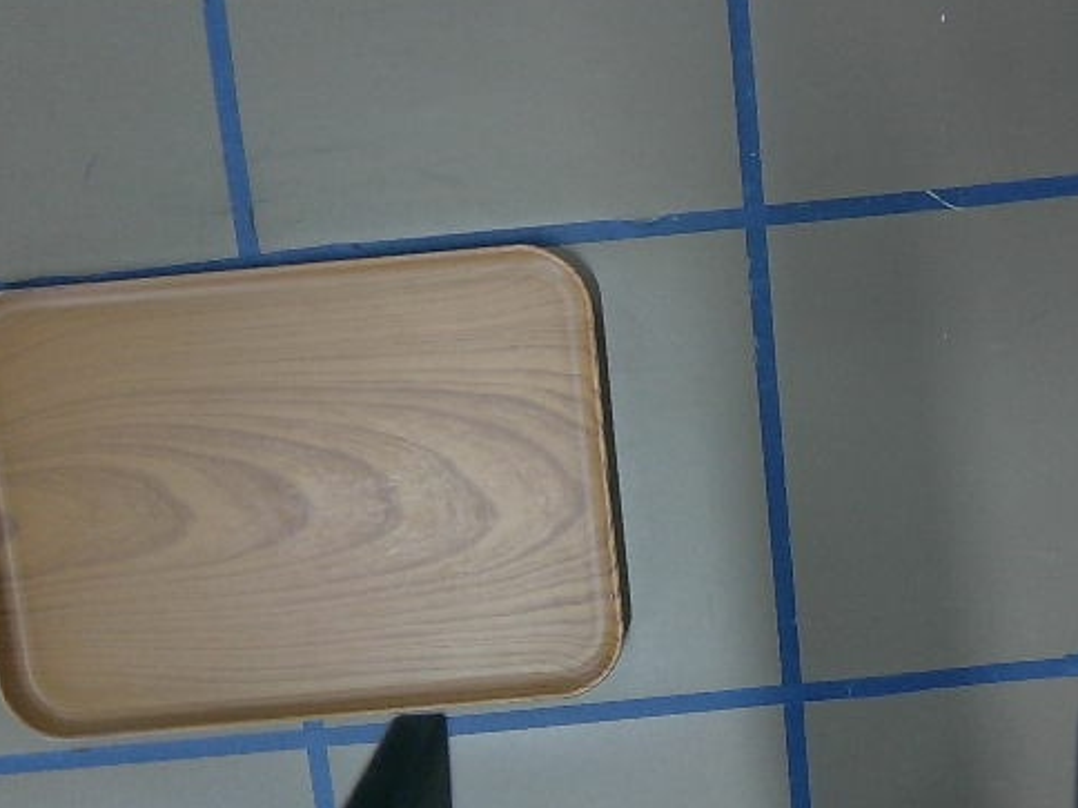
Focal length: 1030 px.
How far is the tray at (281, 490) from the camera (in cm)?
51.7
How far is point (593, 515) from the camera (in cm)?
51.2
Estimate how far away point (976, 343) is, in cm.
50.5
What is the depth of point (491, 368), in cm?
50.3
